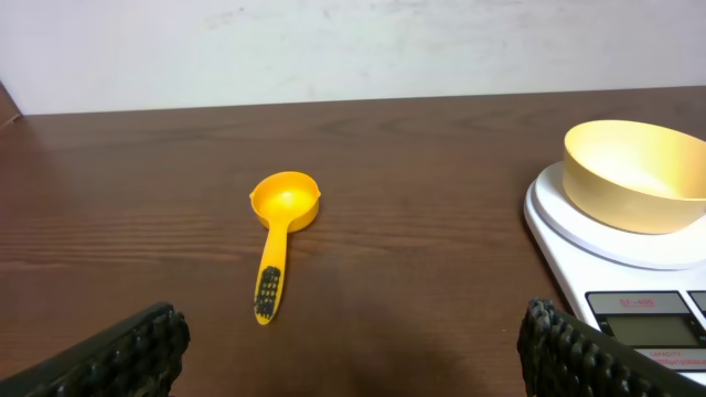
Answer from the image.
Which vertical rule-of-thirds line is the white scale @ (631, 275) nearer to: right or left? right
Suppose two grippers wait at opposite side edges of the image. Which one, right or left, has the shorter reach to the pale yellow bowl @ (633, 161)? right
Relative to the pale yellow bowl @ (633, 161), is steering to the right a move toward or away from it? toward
